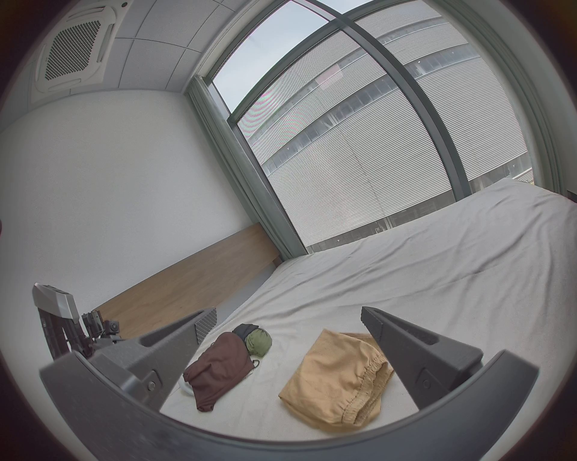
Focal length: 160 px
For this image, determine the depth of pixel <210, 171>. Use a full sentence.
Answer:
The depth of pixel <210, 171> is 1.394 m.
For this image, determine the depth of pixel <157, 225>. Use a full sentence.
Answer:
The depth of pixel <157, 225> is 0.900 m.
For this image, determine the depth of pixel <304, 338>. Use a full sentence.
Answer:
The depth of pixel <304, 338> is 0.535 m.
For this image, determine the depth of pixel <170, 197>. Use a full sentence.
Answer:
The depth of pixel <170, 197> is 1.028 m.
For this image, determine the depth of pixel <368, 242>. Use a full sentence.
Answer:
The depth of pixel <368, 242> is 1.038 m.
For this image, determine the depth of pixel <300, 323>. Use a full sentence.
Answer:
The depth of pixel <300, 323> is 0.628 m.
